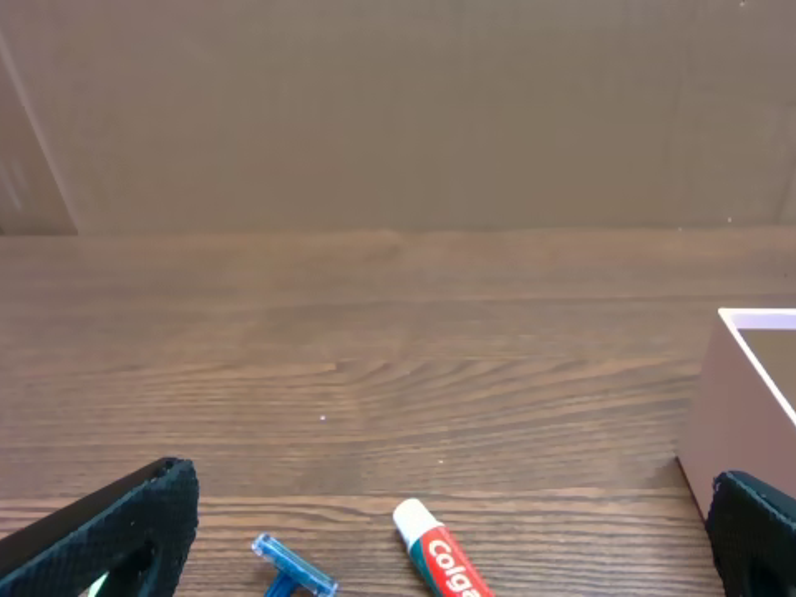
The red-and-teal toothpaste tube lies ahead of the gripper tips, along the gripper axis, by 9.2 centimetres.
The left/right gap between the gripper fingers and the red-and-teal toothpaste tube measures 0.4 centimetres left.
